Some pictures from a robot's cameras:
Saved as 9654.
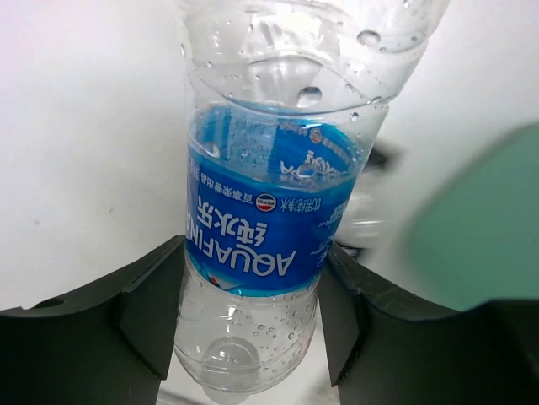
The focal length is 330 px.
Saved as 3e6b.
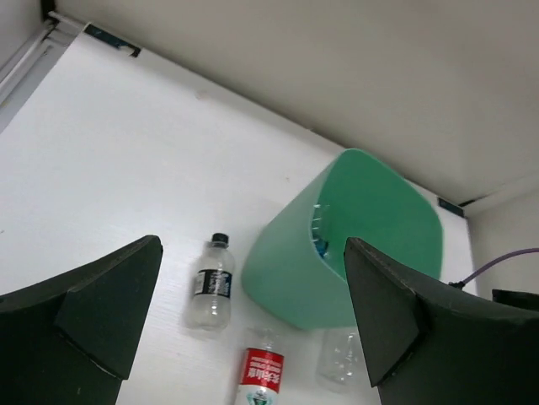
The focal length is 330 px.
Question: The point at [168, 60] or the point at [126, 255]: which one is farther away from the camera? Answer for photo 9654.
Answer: point at [126, 255]

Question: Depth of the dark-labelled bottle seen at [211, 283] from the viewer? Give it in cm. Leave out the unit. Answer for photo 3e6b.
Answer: 51.6

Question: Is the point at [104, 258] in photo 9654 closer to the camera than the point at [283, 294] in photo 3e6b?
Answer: yes

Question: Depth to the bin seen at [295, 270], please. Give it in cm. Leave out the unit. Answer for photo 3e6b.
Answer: 43.2

